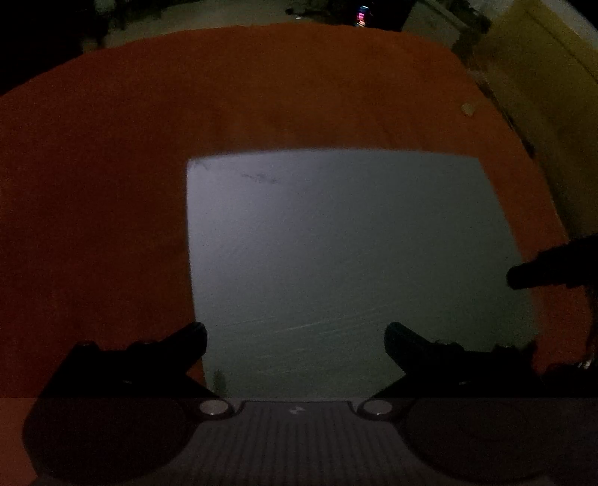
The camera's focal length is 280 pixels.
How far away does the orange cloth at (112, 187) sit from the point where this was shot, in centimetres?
34.7

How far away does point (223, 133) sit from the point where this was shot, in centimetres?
40.4

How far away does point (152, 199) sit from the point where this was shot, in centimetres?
34.9

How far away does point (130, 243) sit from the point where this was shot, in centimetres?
32.3

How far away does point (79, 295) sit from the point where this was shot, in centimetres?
28.8

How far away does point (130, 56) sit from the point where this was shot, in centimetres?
48.1

